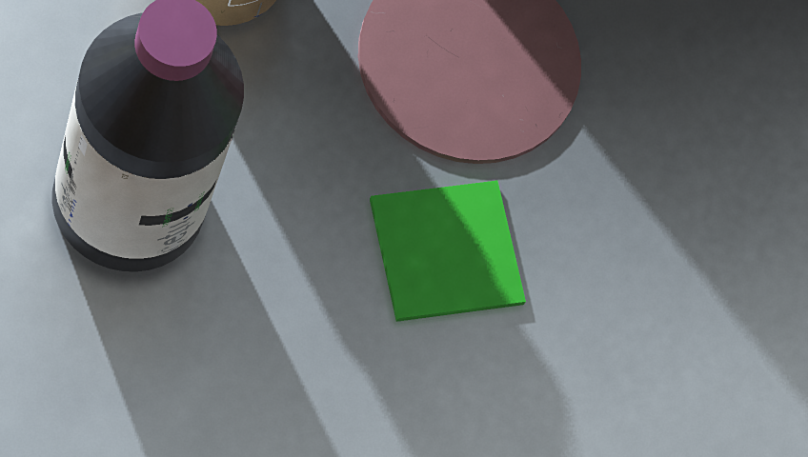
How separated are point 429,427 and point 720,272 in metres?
0.152

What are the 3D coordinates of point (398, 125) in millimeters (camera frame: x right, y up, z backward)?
(-2, 45, -1511)

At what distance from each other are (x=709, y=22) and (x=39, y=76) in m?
0.302

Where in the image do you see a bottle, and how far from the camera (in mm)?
(147,136), 1354 mm

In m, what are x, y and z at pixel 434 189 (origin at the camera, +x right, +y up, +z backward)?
(0.013, 0.017, -1.503)

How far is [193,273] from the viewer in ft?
4.827

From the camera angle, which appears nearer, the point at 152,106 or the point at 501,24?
the point at 152,106

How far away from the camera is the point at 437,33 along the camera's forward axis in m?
1.532

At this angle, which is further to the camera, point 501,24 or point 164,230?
point 501,24

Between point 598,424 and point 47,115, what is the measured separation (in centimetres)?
26.9

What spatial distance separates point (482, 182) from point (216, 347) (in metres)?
0.141

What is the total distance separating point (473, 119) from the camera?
1.519 meters

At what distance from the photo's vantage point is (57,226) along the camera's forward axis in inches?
57.80

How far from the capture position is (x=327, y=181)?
1.499 m

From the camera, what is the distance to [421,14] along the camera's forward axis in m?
1.534

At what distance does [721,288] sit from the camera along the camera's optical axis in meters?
1.514

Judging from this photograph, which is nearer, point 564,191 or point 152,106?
point 152,106

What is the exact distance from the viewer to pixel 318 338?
147.0cm
